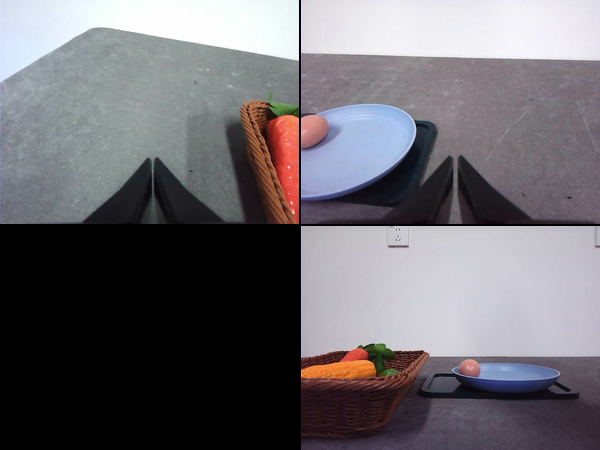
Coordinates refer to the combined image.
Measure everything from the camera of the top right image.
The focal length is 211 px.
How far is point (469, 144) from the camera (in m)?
0.332
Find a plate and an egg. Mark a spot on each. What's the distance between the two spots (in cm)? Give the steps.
Plate: at (370, 145), depth: about 32.0 cm
Egg: at (312, 131), depth: about 30.2 cm
Gap in the image plane: about 7.9 cm
Depth gap = 32.0 - 30.2 = 1.8 cm
Straight-line distance = sqrt(gap in the image plane^2 + depth gap^2) = sqrt(7.9^2 + 1.8^2) = 8.1 cm
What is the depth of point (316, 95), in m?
0.479
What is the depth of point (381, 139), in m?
0.330
